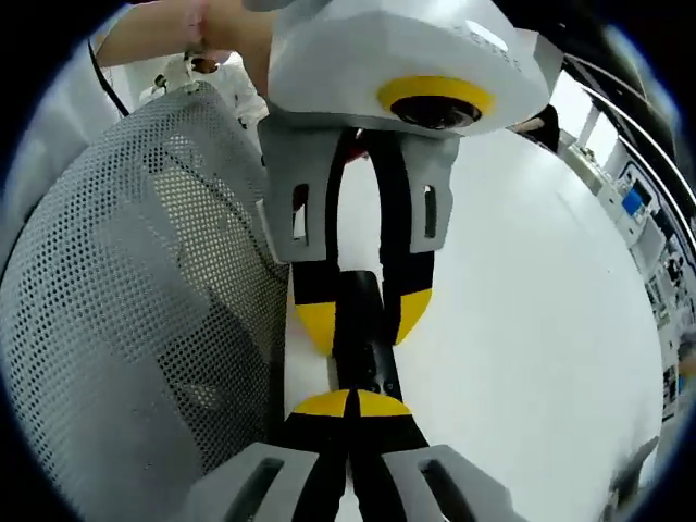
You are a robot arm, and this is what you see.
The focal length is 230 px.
Input: Does the spot at pixel <509, 134> or the remote at <368, 364> sit farther from the camera?
Output: spot at pixel <509, 134>
Input: Where along the depth axis is the spot at pixel <514, 363>, counting from the camera? Answer in cm. Digits only.
Output: 14.6
Input: Next, the distance between the spot at pixel <389, 414> and the remote at <368, 364>. Answer in cm. Digits only.
Output: 5.5
Input: Depth reading at the spot at pixel <443, 319>? Answer in cm. Digits only.
Output: 16.4
Input: Which is farther from the spot the photo was taken from, the spot at pixel <334, 303> or the spot at pixel <389, 414>?
Output: spot at pixel <334, 303>
Input: Find the distance between the spot at pixel <333, 413> and the camera. Answer in cm. Digits only.
Output: 7.7
Input: What's the camera depth reading for the spot at pixel <438, 315>? Answer in cm. Digits only.
Output: 16.6
Input: Distance between the spot at pixel <334, 303> and the spot at pixel <514, 363> please
Answer in cm. Digits only.
Output: 16.2
